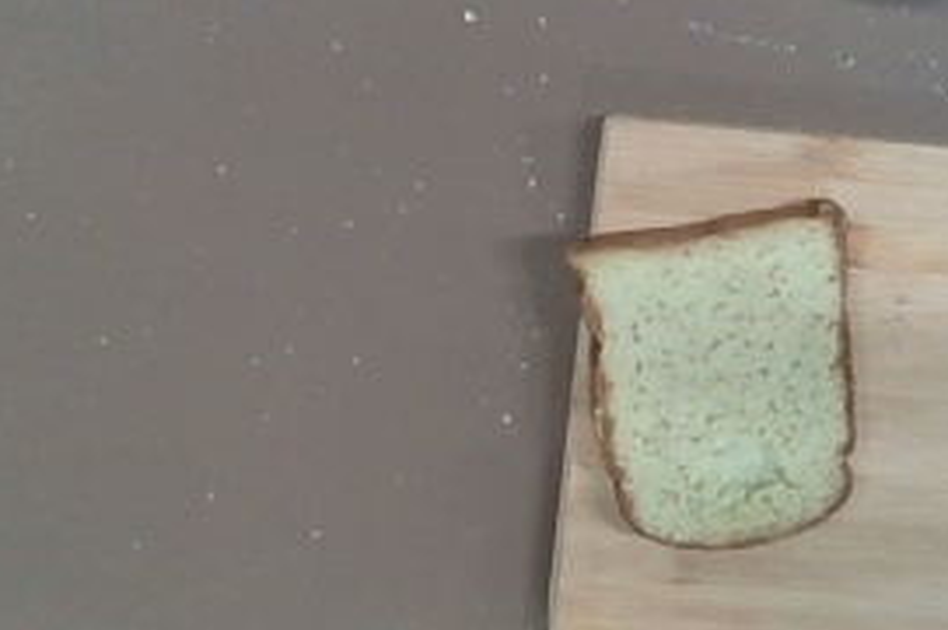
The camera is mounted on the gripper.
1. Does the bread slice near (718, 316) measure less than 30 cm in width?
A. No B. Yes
B. Yes
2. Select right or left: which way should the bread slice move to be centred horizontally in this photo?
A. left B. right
A. left
